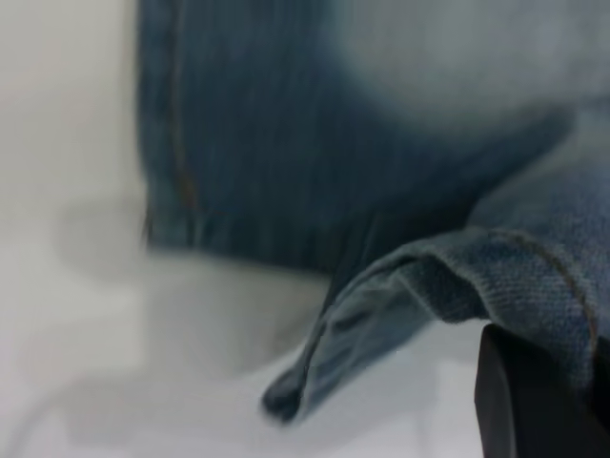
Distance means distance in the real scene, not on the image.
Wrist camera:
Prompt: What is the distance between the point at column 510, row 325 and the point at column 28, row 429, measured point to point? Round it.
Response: 0.17 metres

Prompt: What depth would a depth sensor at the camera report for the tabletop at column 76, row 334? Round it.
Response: 0.21 metres

